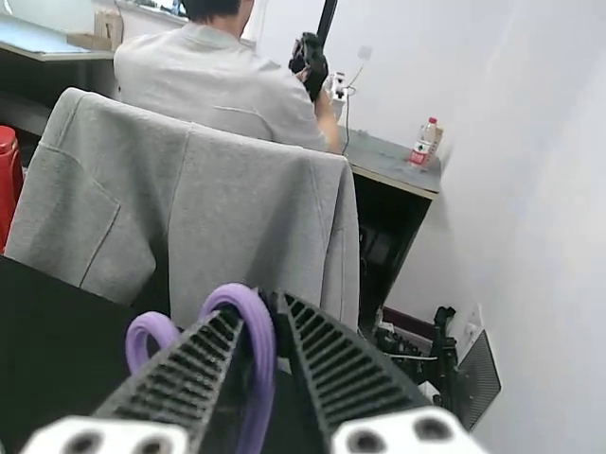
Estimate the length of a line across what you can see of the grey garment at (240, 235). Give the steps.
Physical span ~ 56.7 cm
Edges: (26, 181), (358, 266)
Span in pixels = sqrt((358 - 26)**2 + (266 - 181)**2) = 343 px
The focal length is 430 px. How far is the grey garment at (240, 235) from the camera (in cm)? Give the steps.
Depth = focal length * physical span / span in pixels = 430 * 56.7 / 343 = 71.1 cm
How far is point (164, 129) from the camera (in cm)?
62.7
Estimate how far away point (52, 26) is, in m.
2.290
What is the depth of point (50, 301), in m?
0.564
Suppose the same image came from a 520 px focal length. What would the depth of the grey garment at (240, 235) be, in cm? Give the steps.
Depth = focal length * physical span / span in pixels = 520 * 56.7 / 343 = 86.0 cm
